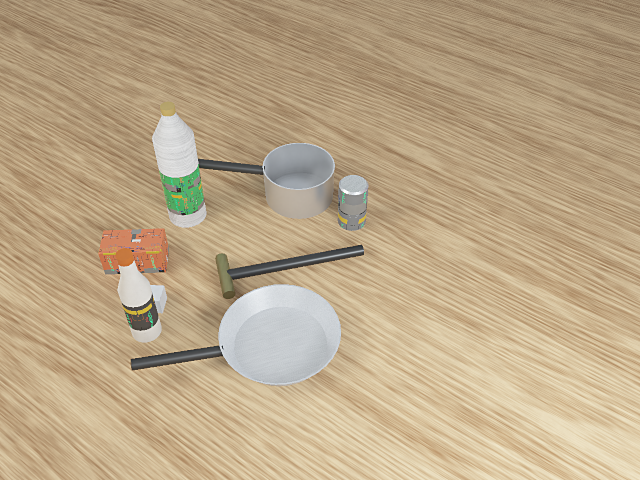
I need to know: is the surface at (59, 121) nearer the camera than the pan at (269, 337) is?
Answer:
No
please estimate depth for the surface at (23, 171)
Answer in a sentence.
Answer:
The depth is 5.7 feet.
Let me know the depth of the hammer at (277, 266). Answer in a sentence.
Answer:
It's roughly 4.9 feet from the lens.
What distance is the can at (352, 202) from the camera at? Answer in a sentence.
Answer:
The can at (352, 202) sits about 5.0 feet away.
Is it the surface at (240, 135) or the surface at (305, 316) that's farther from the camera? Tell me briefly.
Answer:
Farther: the surface at (240, 135)
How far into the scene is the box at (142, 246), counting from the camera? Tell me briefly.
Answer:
Depth: 4.8 feet.
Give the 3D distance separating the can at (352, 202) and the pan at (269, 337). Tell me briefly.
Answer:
Straight line: 1.2 feet.
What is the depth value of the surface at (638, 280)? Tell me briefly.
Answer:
About 4.9 feet.
